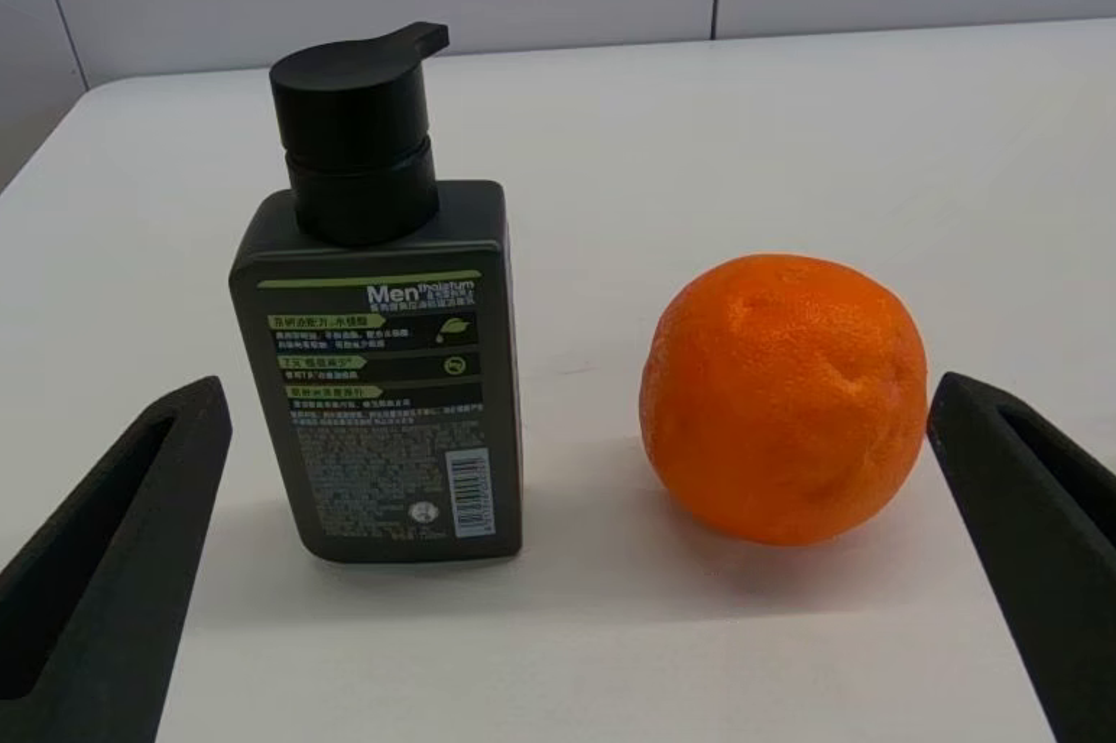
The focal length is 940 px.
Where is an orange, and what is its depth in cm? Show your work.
Position in the image: (787, 353)
Opposite edges: (783, 255), (783, 544)
Span in pixels = 544 - 255 = 289 px
Physical span ≈ 7.6 cm
Depth = focal length × physical span / span in pixels = 940 × 7.6 / 289 = 24.7 cm
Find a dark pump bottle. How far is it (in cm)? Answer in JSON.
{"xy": [369, 273], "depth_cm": 20.8}
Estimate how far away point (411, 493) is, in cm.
25.2
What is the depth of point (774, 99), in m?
0.51
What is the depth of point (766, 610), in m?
0.25
